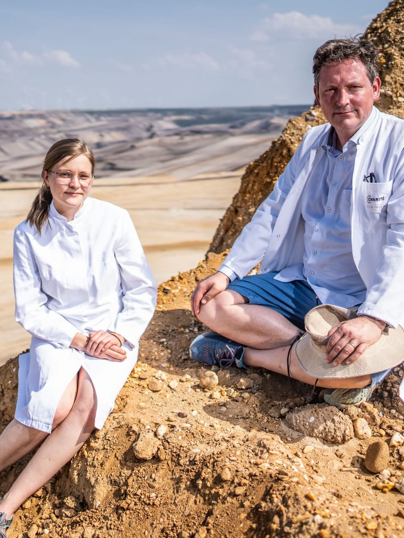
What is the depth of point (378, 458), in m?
2.605
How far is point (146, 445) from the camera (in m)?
2.928
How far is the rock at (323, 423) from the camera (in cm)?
288.3
